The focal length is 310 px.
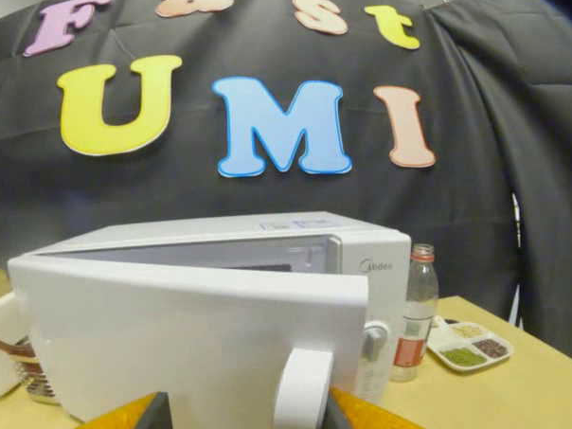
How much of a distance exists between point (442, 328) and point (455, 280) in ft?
1.39

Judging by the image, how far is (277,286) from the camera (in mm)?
140

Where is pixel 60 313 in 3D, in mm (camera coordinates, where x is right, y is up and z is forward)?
(-183, -87, 183)

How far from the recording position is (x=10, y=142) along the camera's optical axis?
540 millimetres

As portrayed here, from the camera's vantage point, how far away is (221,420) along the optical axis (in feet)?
0.51

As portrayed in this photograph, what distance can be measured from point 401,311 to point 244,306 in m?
0.24

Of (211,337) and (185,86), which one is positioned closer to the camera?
(211,337)

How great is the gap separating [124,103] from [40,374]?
734mm

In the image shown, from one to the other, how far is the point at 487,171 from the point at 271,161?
82.5 cm

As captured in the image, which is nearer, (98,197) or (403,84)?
(98,197)

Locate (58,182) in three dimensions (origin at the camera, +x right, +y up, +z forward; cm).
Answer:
(-55.2, 11.7, 59.2)

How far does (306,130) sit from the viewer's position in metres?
0.81

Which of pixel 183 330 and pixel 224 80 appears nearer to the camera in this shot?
pixel 183 330

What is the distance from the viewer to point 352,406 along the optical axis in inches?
4.24

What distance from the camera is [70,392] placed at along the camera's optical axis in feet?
0.69

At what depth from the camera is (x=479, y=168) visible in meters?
0.95

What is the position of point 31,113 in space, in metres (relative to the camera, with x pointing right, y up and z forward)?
(-0.667, 0.364, 0.571)

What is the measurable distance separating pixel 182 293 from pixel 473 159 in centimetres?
114.1

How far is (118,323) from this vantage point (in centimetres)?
16.2

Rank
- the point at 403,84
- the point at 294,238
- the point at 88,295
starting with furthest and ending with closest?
1. the point at 403,84
2. the point at 294,238
3. the point at 88,295

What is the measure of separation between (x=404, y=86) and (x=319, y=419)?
3.589ft

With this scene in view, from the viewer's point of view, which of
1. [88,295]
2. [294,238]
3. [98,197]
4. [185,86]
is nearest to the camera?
[88,295]

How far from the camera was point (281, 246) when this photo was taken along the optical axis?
11.84 inches
